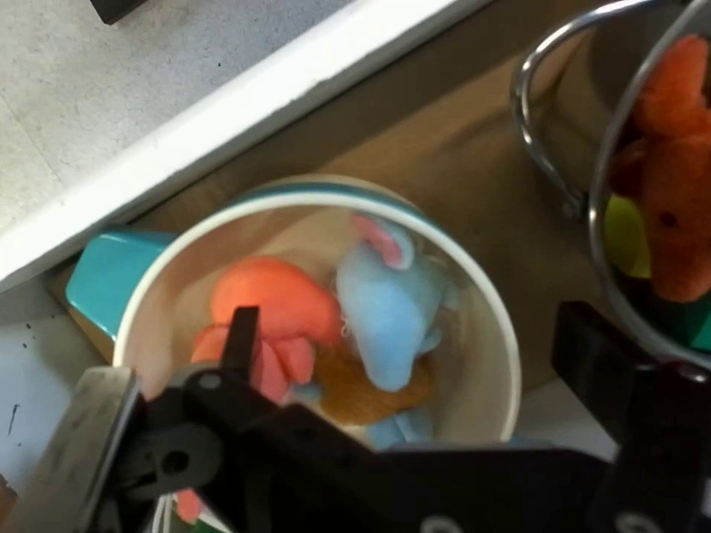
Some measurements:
(1) Which of the two, the surface at (375, 494) or the light blue toy located at (388, 319), is further from the camera?
Solution: The light blue toy located at (388, 319)
(2) Which of the two, the coral toy located at (277, 296) or the orange toy located at (692, 193), is further from the camera?
Solution: The coral toy
(3) Which of the two, the surface at (40, 505) or the steel pot located at (610, 82), is further from the camera?
Solution: The steel pot located at (610, 82)
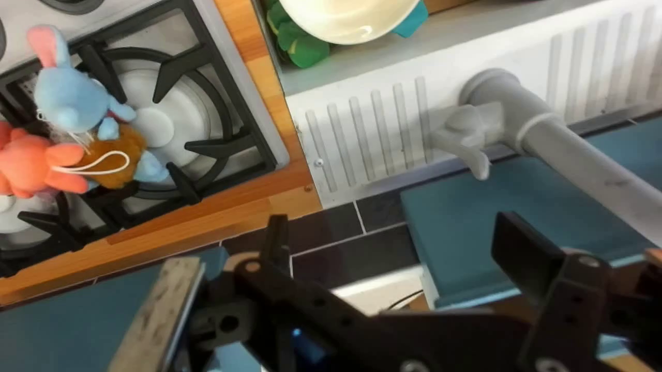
(4) Which of the two, the grey faucet located at (517, 124) or the surface at (299, 320), is further from the camera?
Solution: The grey faucet located at (517, 124)
(5) Which of the two, the surface at (30, 235) or the surface at (137, 129), is further from the camera?
Solution: The surface at (30, 235)
(6) Which of the two, the surface at (241, 119) or the surface at (494, 14), is further from the camera?
Solution: The surface at (494, 14)
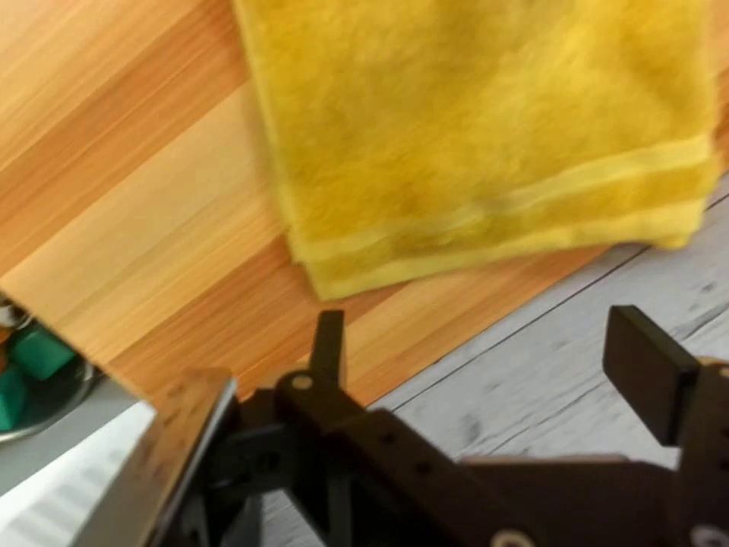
(7) Which of the two, the metal pot located at (52, 403) or the surface at (96, 69), is further from the camera?
Solution: The metal pot located at (52, 403)
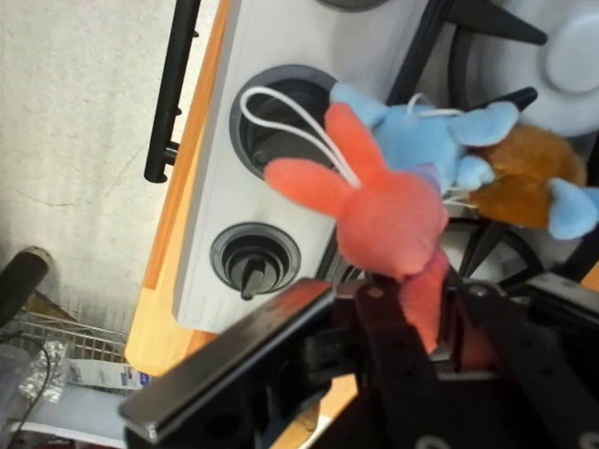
(8) Which of the two, the brown plush located at (525, 174) or the pink bunny plush located at (392, 218), is further from the camera?
Solution: The brown plush
